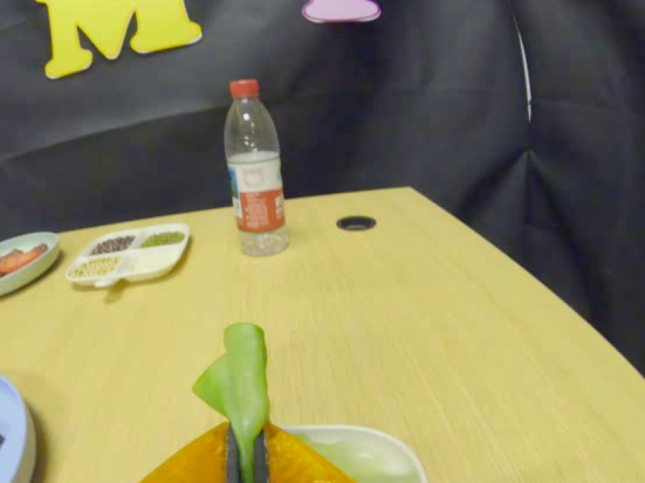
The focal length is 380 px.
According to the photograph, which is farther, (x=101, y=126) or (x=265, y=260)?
(x=101, y=126)

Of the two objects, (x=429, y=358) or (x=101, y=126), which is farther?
(x=101, y=126)

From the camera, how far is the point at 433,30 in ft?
2.274

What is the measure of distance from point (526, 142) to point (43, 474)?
1.039m

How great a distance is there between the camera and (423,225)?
0.519 metres

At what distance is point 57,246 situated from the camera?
484mm

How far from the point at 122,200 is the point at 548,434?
84.4cm

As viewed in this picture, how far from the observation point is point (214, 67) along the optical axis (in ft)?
2.206

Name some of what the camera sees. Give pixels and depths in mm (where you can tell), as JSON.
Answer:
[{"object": "tray", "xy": [375, 460], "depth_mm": 169}, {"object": "greens", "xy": [238, 384]}]

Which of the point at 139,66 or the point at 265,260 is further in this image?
the point at 139,66

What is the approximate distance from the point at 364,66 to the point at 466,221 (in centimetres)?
48.7

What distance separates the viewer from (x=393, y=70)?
745 millimetres

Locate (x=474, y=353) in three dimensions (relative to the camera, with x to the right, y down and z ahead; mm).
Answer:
(125, 99, 272)

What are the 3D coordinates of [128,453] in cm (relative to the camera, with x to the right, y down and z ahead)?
(-12.3, 16.2, 18.6)

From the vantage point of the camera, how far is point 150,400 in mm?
238

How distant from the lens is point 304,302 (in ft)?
1.185

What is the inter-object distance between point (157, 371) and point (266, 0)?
793 mm

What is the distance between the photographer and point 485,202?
0.880 m
